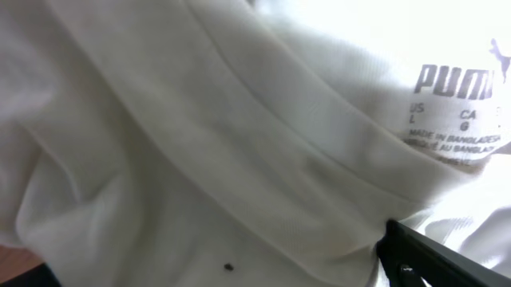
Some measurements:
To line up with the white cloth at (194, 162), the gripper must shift left.
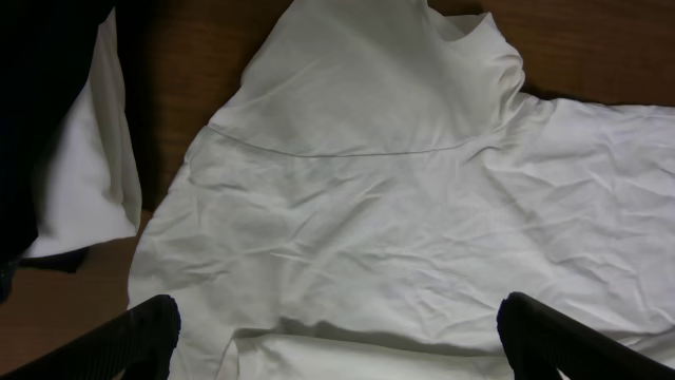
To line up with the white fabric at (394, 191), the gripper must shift right.
